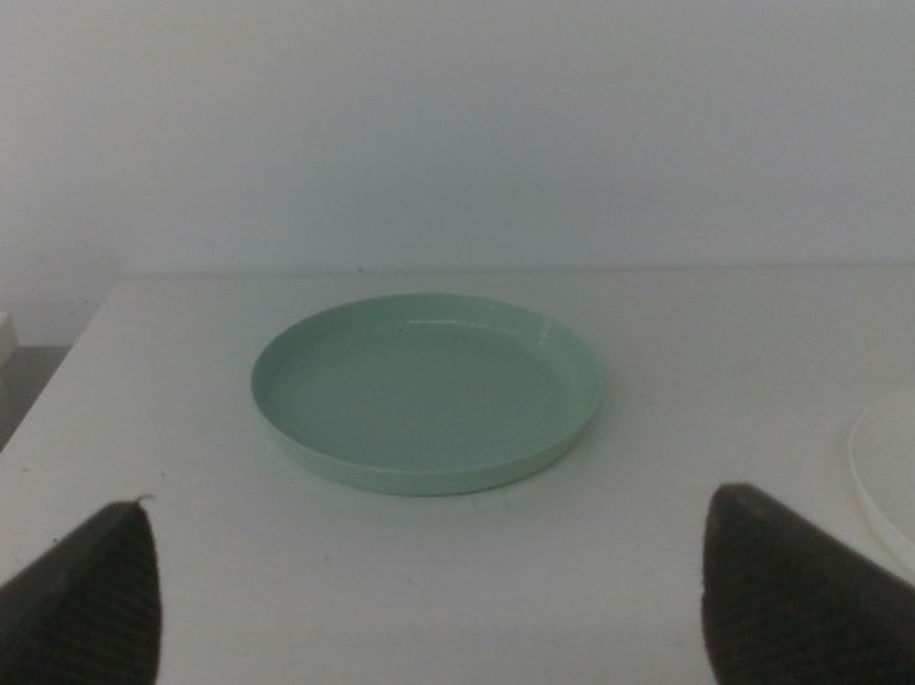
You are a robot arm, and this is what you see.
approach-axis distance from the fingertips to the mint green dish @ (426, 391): 0.336 m
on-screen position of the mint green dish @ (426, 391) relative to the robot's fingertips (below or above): above
